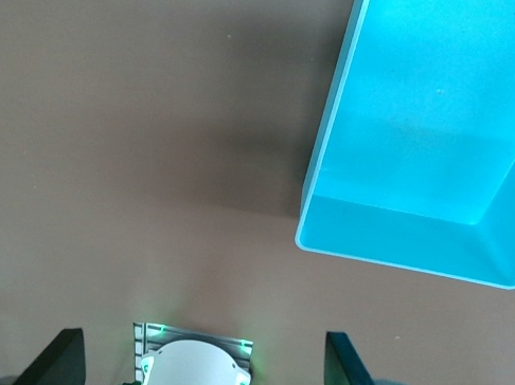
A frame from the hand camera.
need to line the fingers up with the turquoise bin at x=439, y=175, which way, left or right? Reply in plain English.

Right for the turquoise bin at x=439, y=175.

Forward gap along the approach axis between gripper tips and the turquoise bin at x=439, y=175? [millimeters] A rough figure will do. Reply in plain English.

About 313 millimeters, forward only.

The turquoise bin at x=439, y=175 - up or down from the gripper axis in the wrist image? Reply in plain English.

In the picture, up.

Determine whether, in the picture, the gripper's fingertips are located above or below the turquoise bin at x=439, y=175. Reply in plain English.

In the picture, the gripper's fingertips are below the turquoise bin at x=439, y=175.

